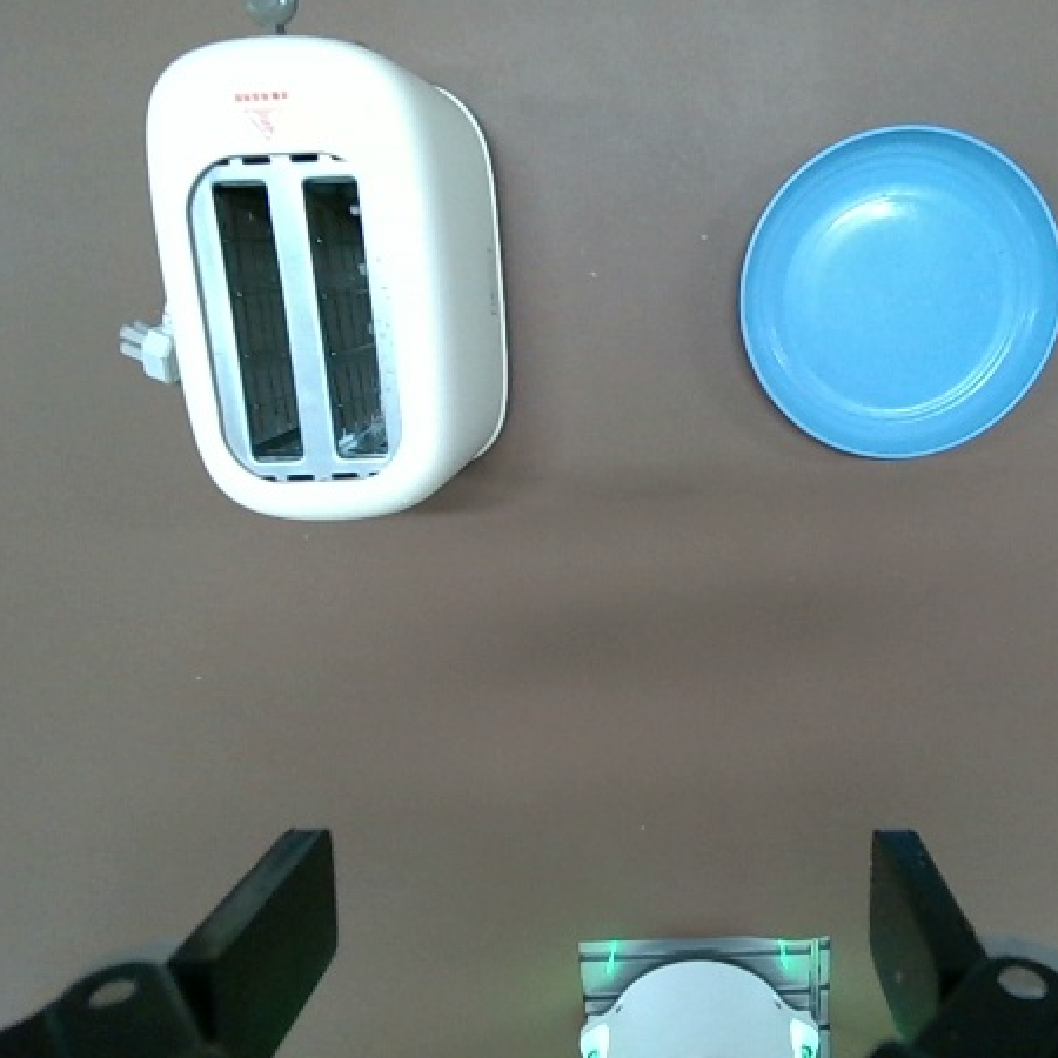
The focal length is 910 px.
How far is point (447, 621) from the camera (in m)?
0.64
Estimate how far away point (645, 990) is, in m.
0.69
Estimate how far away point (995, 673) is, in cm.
64.2
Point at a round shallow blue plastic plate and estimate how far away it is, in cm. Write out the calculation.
Location: (904, 264)
Edge pixels: (902, 128), (902, 457)
Size in pixels = 457 − 128 = 329 px
Physical size ≈ 19.7 cm
Depth = focal length × physical size ÷ size in pixels = 910 × 19.7 ÷ 329 = 54.5 cm
